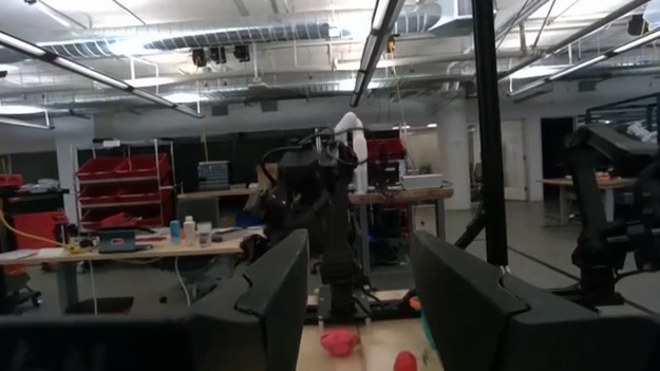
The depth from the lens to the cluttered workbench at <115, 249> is 2.13 m.
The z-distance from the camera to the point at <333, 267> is 0.77 m.
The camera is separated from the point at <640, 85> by 4.90 m.
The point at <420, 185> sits 2.63 m from the camera.
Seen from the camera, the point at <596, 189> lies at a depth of 0.80 m.
